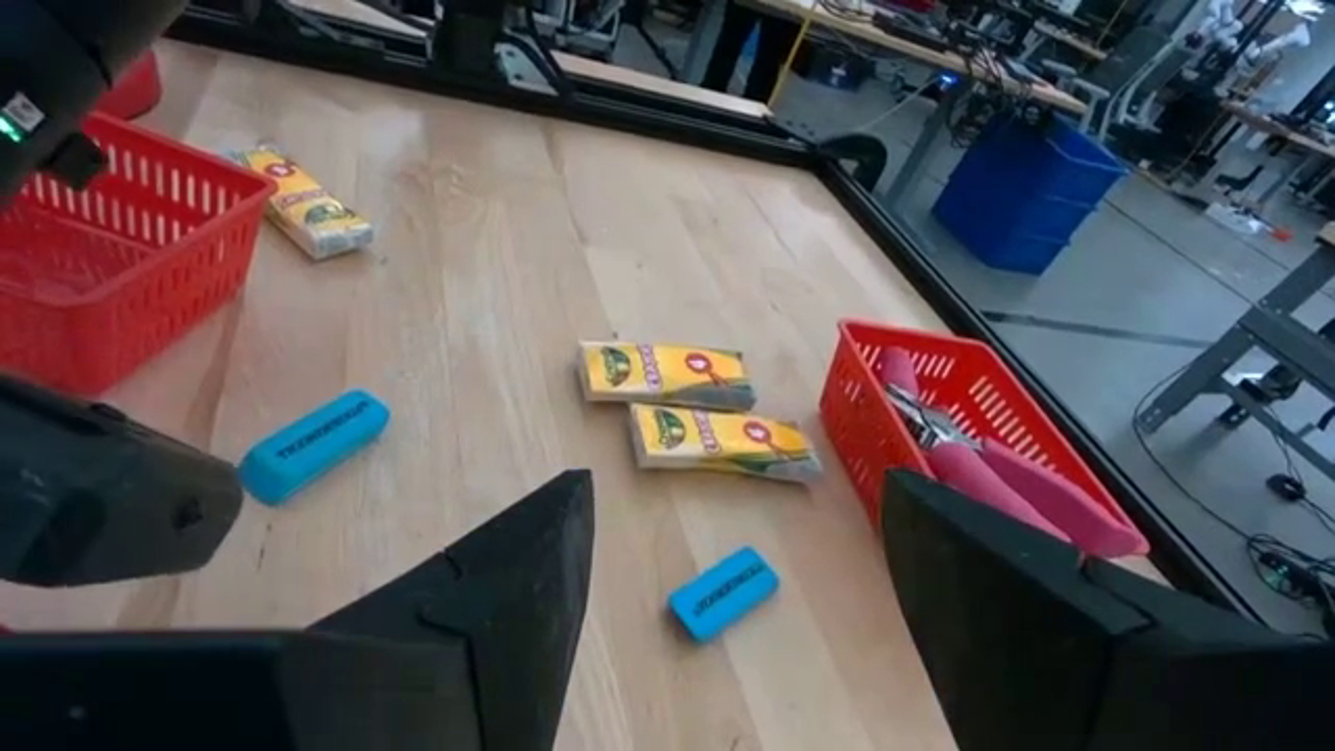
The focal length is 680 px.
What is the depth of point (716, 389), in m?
0.360
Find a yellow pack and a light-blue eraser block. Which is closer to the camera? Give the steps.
Yellow pack: at (689, 439), depth ≈ 32.3 cm
Light-blue eraser block: at (322, 439), depth ≈ 26.6 cm
Depths: 26.6 < 32.3
Closer: light-blue eraser block
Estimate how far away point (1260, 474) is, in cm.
252.3
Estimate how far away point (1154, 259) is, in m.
3.995
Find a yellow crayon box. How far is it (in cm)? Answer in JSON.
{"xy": [326, 228], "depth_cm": 35.7}
